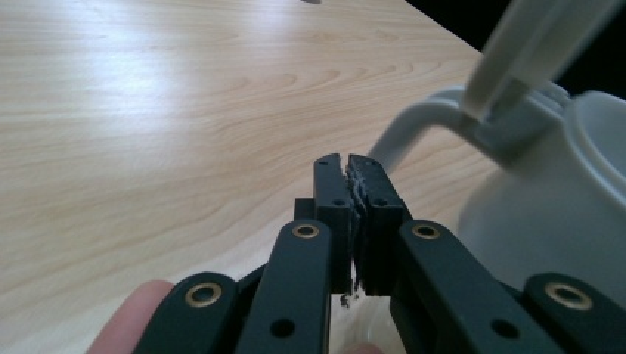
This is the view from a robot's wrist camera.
Next: the spot at (383, 195) or the spot at (117, 59), which is closer to the camera?
Answer:
the spot at (383, 195)
The spot at (61, 339) or the spot at (415, 266), farther from camera?
Answer:
the spot at (61, 339)
How far back from the lens is the spot at (251, 266)? (in meters)
Answer:
0.134 meters
Estimate the distance between the camera and the spot at (148, 270). (in meters)
Answer:
0.119 meters
